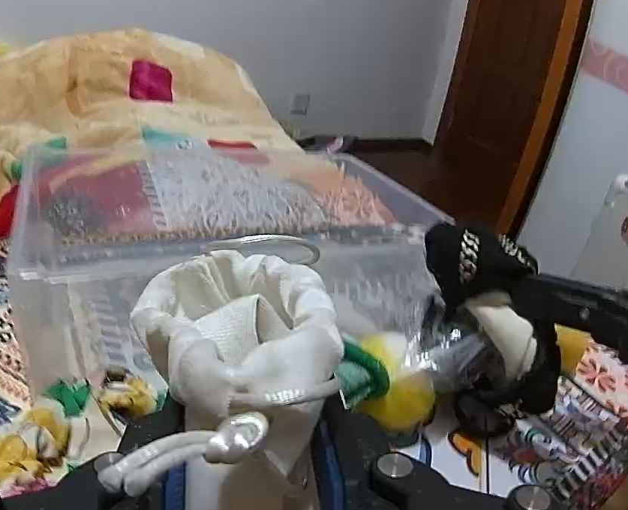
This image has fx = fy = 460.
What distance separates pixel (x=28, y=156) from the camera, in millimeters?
243mm
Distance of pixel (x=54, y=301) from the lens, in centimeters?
15.6cm
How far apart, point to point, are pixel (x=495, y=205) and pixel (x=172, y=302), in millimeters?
2274mm
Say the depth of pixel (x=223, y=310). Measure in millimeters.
103mm
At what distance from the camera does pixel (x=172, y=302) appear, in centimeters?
10.8cm
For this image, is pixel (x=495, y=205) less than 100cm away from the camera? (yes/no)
no
